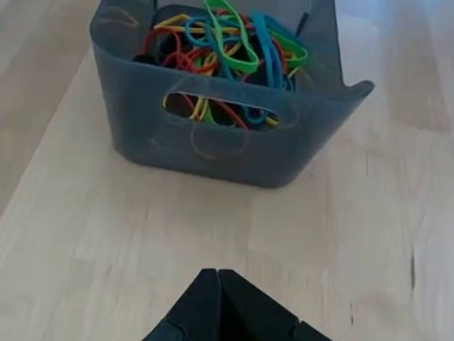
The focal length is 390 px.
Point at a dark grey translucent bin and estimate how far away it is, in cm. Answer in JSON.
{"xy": [163, 141], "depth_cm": 22.1}
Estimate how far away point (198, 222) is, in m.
0.230
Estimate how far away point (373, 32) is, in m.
0.348
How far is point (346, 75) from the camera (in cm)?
31.3
